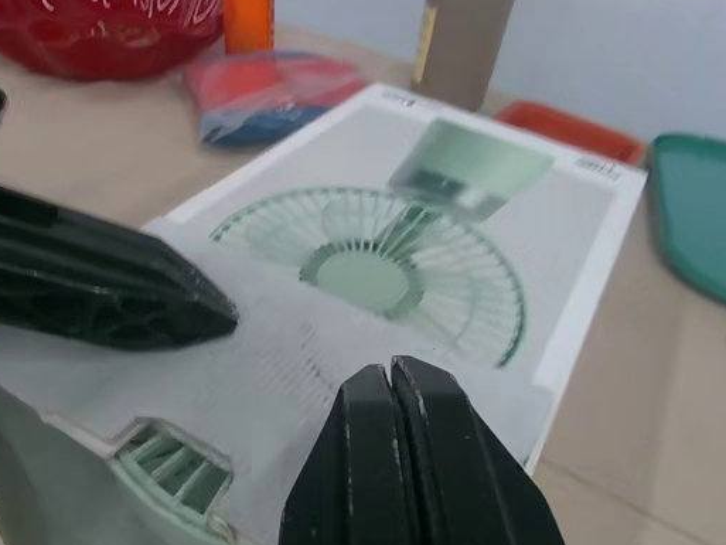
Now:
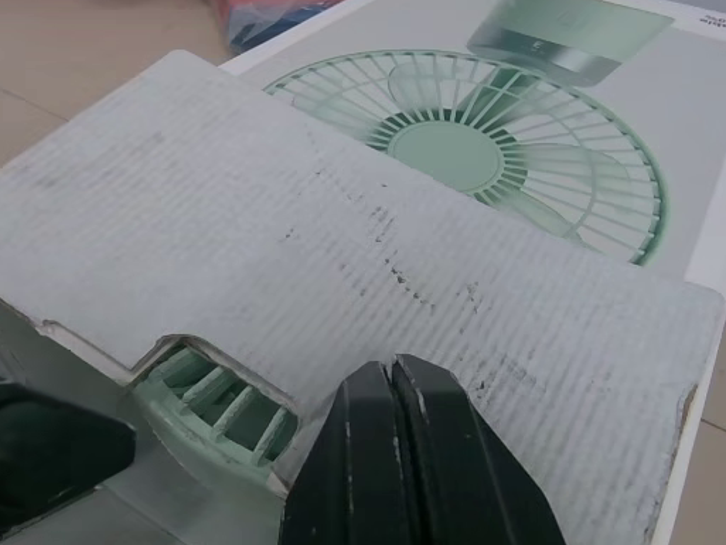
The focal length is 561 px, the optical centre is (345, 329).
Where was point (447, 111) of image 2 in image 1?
[367, 242]
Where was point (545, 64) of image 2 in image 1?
[448, 202]
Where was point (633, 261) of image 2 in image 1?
[495, 365]
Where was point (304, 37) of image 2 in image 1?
[259, 175]
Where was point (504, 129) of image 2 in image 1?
[410, 258]
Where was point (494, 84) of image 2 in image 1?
[406, 218]
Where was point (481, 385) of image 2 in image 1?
hidden
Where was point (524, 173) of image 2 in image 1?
[421, 294]
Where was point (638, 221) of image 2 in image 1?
[503, 334]
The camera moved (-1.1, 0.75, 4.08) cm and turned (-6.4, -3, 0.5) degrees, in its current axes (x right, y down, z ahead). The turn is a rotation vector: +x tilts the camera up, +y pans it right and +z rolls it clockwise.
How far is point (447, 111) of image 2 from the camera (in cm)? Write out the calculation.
In image 1: (367, 242)
Lens distortion: small
Without the rotation = (367, 242) rotated by (6.4, 3, -0.5) degrees = (396, 176)
Parallax in y = 176 - 111 = 65 px
Pixels from centre = 176 - 329 = -153 px
Depth = (focal length * move down - pixels from centre * move ahead) / parallax = (561 * 0.75 - (-153) * 4.08) / 65 = (420.75 - (-624.24)) / 65 = 1044.99 / 65 = 16.1 cm
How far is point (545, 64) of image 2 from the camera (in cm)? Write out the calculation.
In image 1: (448, 202)
Lens distortion: small
Without the rotation = (448, 202) rotated by (6.4, 3, -0.5) degrees = (481, 131)
Parallax in y = 131 - 64 = 67 px
Pixels from centre = 131 - 329 = -198 px
Depth = (focal length * move down - pixels from centre * move ahead) / parallax = (561 * 0.75 - (-198) * 4.08) / 67 = (420.75 - (-807.84)) / 67 = 1228.59 / 67 = 18.3 cm
